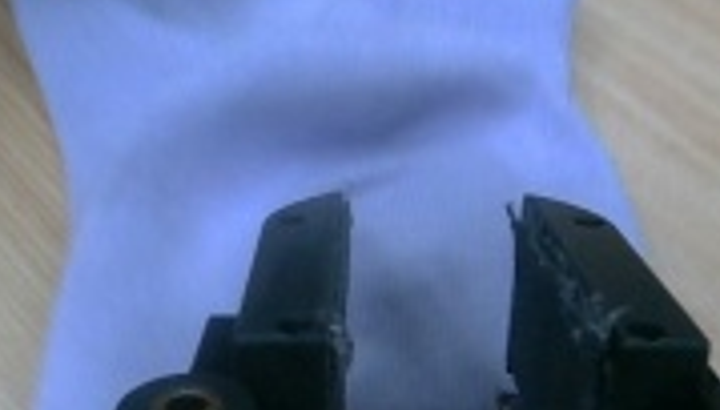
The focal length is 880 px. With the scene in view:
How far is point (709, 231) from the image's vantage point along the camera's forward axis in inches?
5.42

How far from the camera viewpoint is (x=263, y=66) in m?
0.135

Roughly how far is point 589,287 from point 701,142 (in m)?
0.077

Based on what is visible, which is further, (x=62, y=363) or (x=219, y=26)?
(x=219, y=26)

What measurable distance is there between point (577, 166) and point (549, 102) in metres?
0.012

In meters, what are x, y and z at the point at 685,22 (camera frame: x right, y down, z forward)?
(0.058, -0.032, 0.157)

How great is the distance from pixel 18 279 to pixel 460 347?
0.239 feet

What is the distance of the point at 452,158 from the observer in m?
0.126

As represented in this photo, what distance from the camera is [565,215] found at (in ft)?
0.310

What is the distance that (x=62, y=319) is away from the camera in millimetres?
115

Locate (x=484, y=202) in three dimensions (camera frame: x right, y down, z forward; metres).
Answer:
(0.017, 0.000, 0.119)

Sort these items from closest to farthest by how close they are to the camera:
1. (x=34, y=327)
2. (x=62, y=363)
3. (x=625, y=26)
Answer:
(x=62, y=363), (x=34, y=327), (x=625, y=26)

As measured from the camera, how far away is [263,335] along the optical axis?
0.072m

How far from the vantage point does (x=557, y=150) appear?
12.6 centimetres

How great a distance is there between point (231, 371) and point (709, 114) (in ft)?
0.346

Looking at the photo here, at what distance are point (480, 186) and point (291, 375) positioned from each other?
55mm

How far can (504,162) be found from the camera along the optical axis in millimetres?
124

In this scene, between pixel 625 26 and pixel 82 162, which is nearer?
pixel 82 162

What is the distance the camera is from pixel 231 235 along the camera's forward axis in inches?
5.01

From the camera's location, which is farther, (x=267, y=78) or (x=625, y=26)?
(x=625, y=26)

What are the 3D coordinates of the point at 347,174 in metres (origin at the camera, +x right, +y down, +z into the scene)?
(-0.002, -0.004, 0.131)

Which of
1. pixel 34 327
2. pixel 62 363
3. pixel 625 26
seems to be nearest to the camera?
pixel 62 363

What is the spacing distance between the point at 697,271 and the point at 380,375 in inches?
2.31
